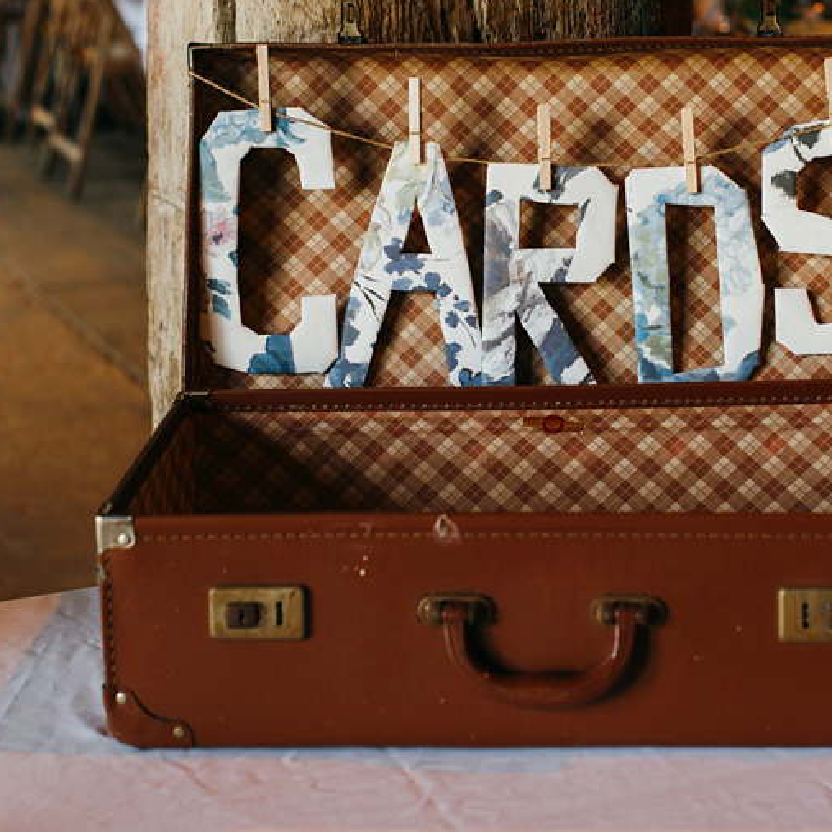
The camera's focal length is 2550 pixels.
Operator: What would you say the width of the cut paper letter located at <225, 243> is?
Robot: About 11 cm.
Operator: What's the physical length of the cut paper letter located at <225, 243>?
Robot: About 20 cm.
